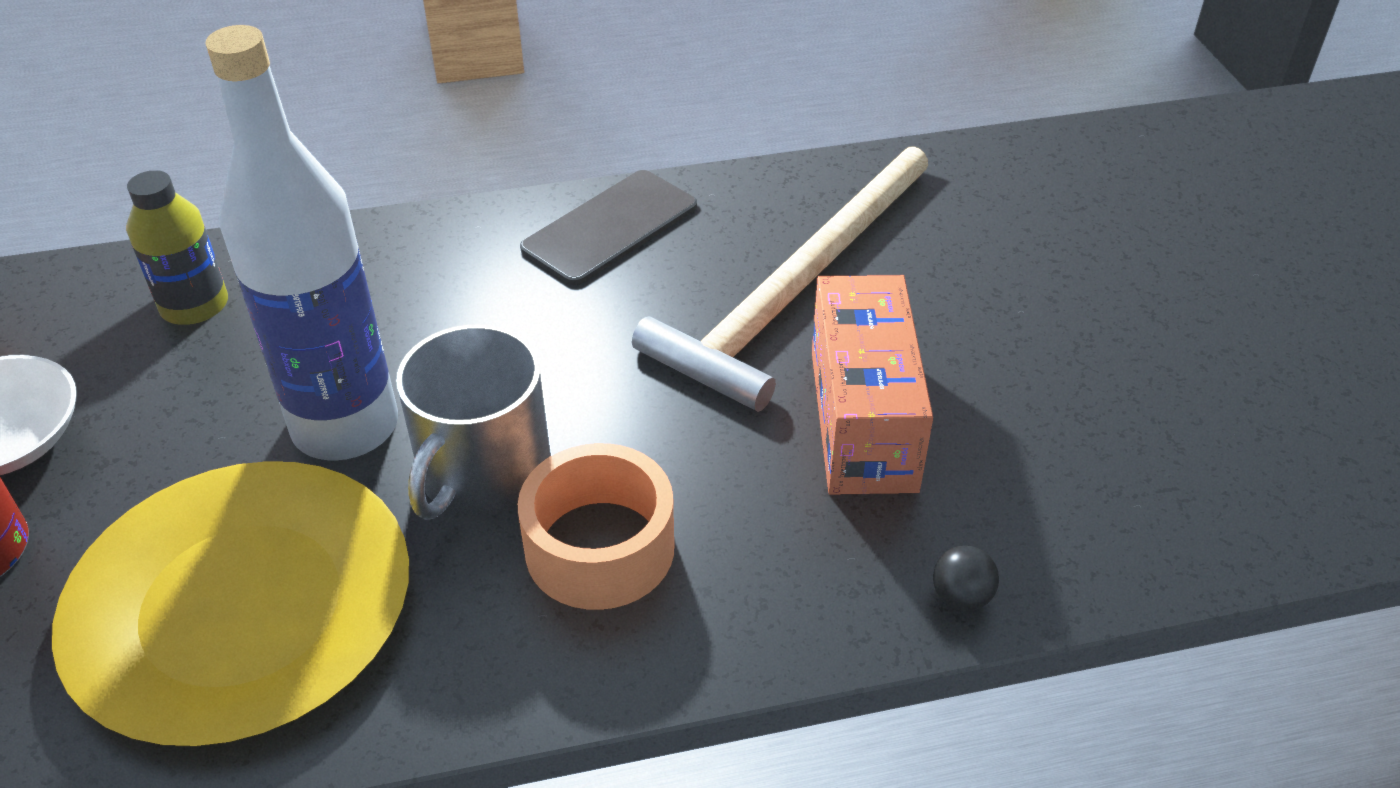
What is the distance between the camera and the hammer at pixel (x=773, y=296)? Use a full sentence.
In this image, the depth of the hammer at pixel (x=773, y=296) is roughly 38.3 inches.
What is the distance between the camera and the mug at pixel (x=475, y=448)? Use a full sentence.
In this image, the depth of the mug at pixel (x=475, y=448) is roughly 31.8 inches.
What is the distance between the camera and the bottle at pixel (x=173, y=251)? Use a full sentence.
In this image, the depth of the bottle at pixel (x=173, y=251) is roughly 37.0 inches.
What is the distance between the camera and the surface at (x=888, y=406)? Use a full sentence.
In this image, the depth of the surface at (x=888, y=406) is roughly 32.2 inches.
What is the distance between the camera and the surface at (x=1330, y=684)? Use a full sentence.
In this image, the depth of the surface at (x=1330, y=684) is roughly 67.9 inches.
